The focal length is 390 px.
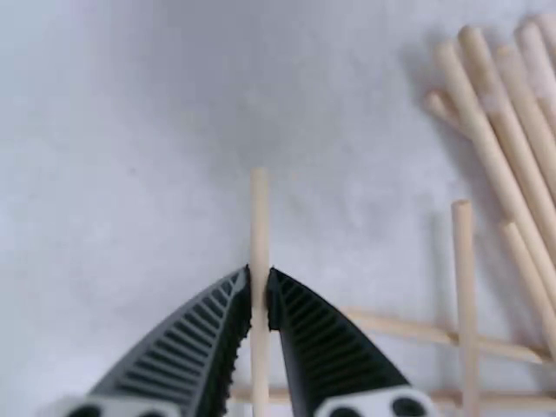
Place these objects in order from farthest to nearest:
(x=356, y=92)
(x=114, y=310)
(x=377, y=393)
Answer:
1. (x=114, y=310)
2. (x=356, y=92)
3. (x=377, y=393)

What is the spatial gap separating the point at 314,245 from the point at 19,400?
142 millimetres

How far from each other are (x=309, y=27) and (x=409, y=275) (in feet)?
0.271

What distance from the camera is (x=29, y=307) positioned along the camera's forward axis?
0.146 metres

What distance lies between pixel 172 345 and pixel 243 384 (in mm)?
65

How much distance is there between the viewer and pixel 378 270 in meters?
0.129

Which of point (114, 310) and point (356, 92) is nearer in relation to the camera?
point (356, 92)

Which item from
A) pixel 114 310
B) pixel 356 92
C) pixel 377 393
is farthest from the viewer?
pixel 114 310

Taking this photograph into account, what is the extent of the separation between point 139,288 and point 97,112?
0.201 feet

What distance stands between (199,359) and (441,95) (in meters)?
0.091

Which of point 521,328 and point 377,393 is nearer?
point 377,393

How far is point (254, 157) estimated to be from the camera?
119 mm

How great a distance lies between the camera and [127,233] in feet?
0.434

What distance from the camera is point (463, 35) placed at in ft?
0.330

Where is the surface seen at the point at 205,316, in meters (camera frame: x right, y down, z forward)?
(-0.017, 0.030, 0.106)

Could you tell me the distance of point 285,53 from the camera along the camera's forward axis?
0.107 m

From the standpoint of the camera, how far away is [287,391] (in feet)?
0.489

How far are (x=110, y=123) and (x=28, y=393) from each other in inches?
4.80

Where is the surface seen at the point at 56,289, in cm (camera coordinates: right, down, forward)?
(-7.6, 3.1, 14.2)

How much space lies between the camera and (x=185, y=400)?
0.081 metres

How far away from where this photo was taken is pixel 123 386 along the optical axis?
85 mm

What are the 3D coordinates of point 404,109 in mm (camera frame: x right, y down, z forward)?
(37, -26, 109)
